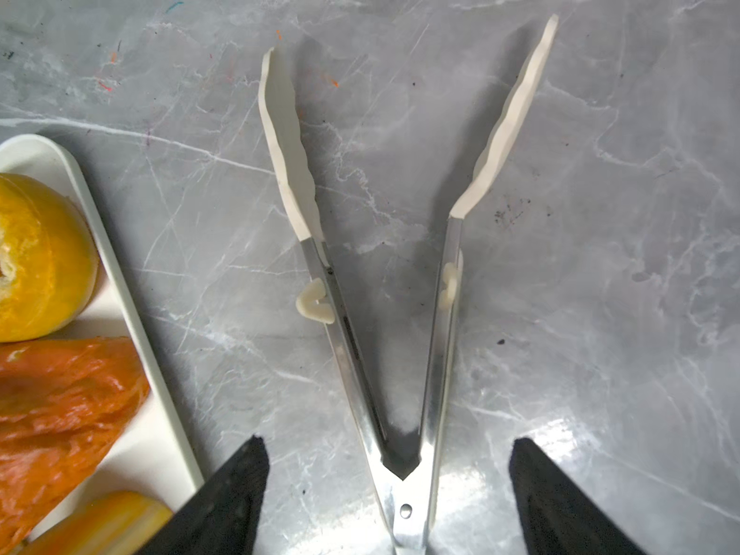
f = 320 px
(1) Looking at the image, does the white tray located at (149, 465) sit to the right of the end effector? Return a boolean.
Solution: false
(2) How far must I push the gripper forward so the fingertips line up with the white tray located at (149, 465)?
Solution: roughly 51 millimetres
